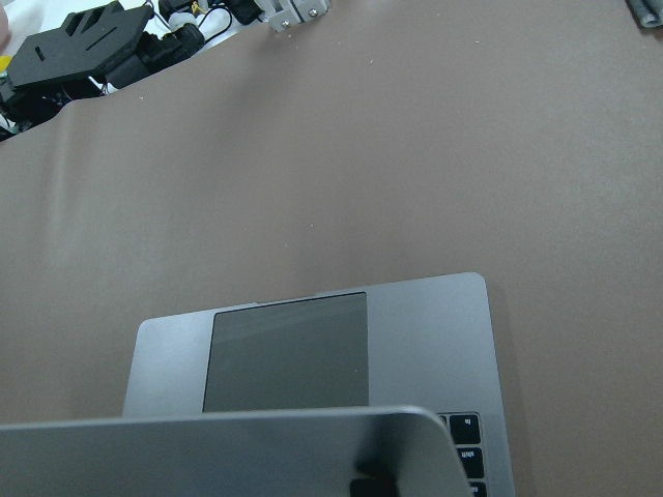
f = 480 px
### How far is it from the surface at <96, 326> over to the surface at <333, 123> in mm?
303

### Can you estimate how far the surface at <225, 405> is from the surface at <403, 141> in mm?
259

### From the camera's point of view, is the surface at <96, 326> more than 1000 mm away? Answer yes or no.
no

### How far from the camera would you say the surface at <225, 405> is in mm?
365

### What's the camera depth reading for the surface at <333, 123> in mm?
453

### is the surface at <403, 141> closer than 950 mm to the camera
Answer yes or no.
yes

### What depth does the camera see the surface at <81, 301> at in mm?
494

